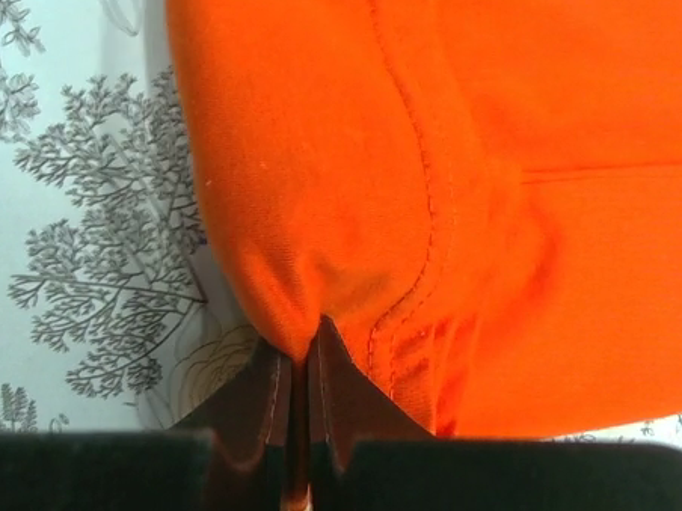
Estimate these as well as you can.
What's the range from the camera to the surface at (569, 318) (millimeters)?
173
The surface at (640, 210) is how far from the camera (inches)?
7.2
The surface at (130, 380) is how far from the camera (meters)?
0.151
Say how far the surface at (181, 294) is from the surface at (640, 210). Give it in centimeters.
13.8
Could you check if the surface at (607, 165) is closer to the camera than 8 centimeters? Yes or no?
No
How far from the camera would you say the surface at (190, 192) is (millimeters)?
154
